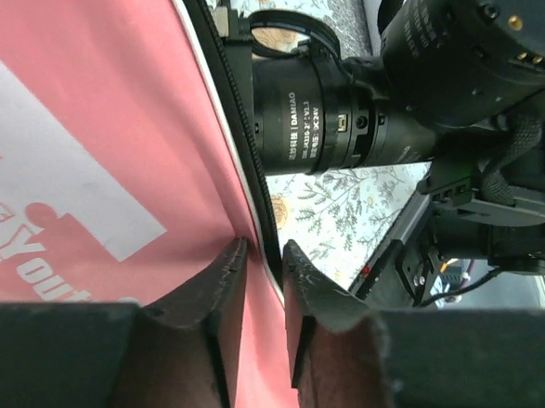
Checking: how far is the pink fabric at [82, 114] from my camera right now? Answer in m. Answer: 0.124 meters
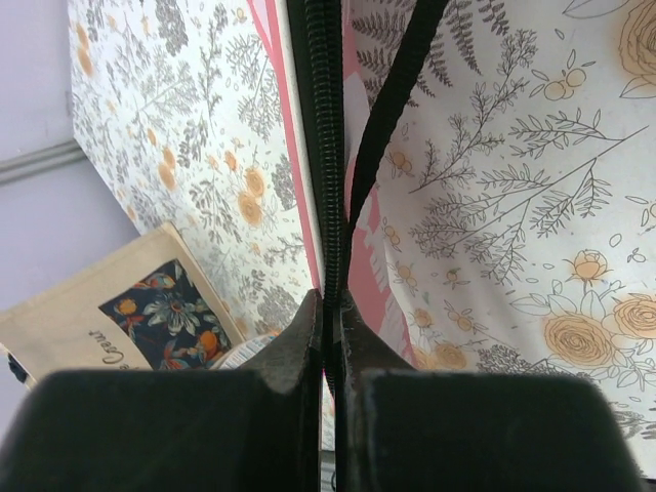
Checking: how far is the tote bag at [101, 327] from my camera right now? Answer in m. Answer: 0.501 meters
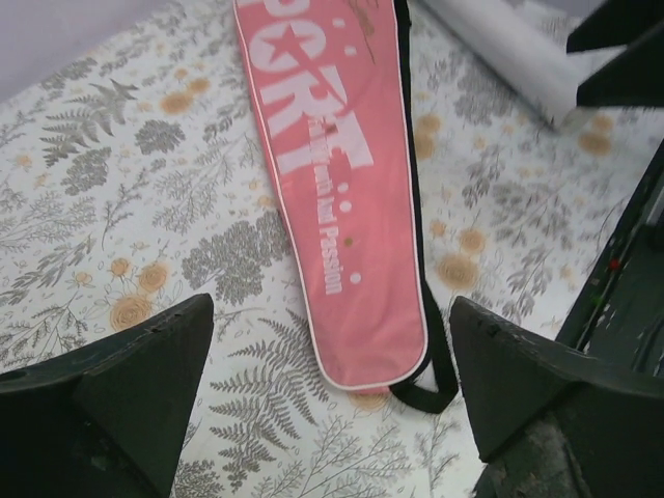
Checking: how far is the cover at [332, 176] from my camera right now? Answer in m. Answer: 0.427 meters
